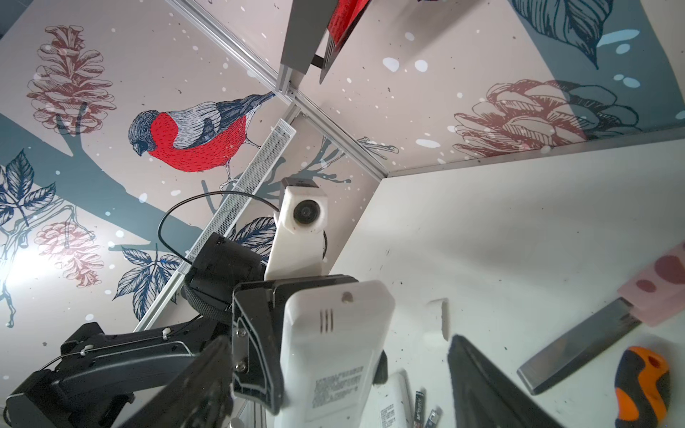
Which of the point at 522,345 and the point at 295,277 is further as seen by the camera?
the point at 522,345

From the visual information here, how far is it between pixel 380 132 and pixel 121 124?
26.69 inches

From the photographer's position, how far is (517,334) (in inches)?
10.72

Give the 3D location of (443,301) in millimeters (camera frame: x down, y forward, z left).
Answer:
(131, 368, -155)

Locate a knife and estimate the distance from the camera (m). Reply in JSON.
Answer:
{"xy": [577, 345], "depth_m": 0.215}

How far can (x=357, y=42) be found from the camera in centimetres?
45.8

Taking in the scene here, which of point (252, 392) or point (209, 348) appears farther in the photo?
point (252, 392)

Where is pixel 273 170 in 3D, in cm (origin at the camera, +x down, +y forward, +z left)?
(-11.5, 74.9, 21.1)

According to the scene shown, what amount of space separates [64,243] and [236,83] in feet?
1.905

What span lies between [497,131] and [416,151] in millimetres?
219

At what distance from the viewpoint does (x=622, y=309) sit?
0.201 meters

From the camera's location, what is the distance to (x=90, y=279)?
61.7cm

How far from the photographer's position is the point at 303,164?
78.0 cm

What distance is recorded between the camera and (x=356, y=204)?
849mm

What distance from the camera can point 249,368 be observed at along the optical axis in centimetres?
16.1

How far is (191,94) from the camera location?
26.23 inches

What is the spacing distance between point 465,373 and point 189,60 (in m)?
0.858

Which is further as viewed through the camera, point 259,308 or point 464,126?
point 464,126
